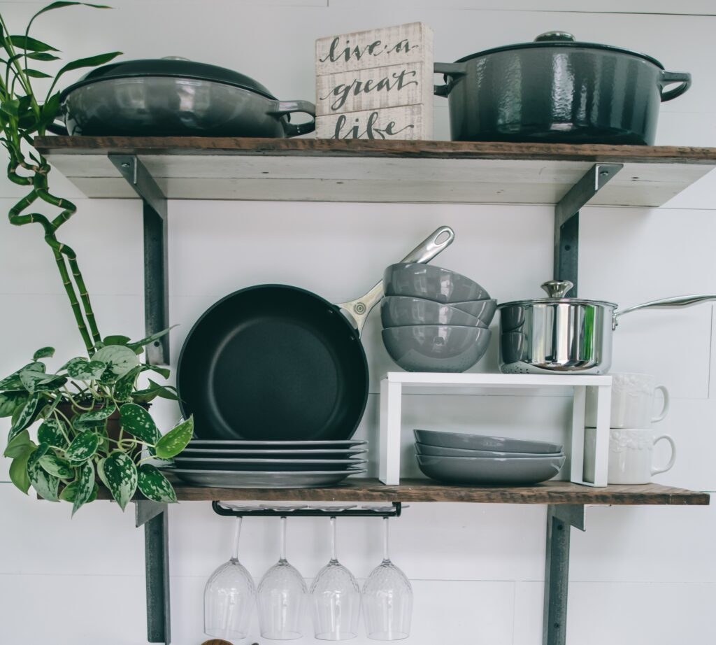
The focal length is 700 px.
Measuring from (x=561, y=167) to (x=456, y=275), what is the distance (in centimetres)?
23

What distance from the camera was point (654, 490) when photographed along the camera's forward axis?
3.37 ft

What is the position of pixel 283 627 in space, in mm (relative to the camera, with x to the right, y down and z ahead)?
(-117, 477, 1089)

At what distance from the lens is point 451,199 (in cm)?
124

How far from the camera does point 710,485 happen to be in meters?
1.25

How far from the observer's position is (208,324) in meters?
1.18

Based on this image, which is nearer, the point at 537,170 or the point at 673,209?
the point at 537,170

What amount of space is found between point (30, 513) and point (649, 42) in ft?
4.60

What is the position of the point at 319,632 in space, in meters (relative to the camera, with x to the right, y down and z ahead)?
(-0.06, 0.49, 1.10)

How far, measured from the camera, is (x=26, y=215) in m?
1.08

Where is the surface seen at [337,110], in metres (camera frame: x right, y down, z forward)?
(-0.03, -0.32, 1.05)

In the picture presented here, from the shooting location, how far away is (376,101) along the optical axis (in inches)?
40.6

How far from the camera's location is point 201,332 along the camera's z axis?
118cm

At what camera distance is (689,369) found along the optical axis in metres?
1.26

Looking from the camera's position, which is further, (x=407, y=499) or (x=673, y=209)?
(x=673, y=209)

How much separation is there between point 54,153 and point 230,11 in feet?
1.51

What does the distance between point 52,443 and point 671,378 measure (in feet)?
3.39

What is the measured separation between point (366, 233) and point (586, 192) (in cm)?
39

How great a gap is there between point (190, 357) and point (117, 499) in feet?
1.04

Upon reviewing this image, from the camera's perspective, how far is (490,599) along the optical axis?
1.25 m

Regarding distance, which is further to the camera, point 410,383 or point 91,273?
point 91,273
